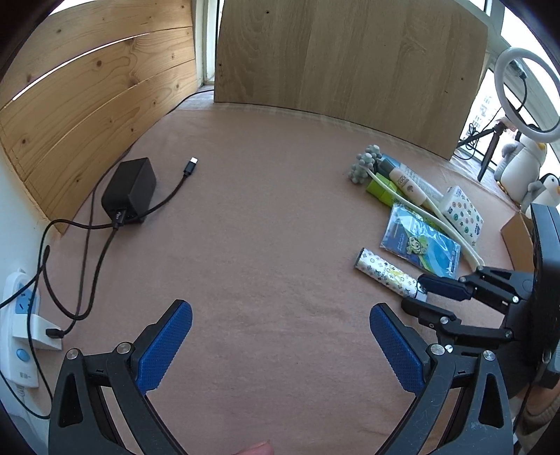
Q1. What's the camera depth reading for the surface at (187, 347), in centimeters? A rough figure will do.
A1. 13 cm

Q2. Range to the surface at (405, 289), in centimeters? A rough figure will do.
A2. 17 cm

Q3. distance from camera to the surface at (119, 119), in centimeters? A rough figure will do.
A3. 21 cm

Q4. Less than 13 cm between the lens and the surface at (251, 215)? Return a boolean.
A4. false

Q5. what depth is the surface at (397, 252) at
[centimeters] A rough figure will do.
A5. 19 cm

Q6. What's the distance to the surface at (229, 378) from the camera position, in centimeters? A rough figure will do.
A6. 12 cm

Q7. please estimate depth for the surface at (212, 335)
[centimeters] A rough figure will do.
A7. 14 cm

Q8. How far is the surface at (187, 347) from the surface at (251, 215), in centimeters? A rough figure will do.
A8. 13 cm

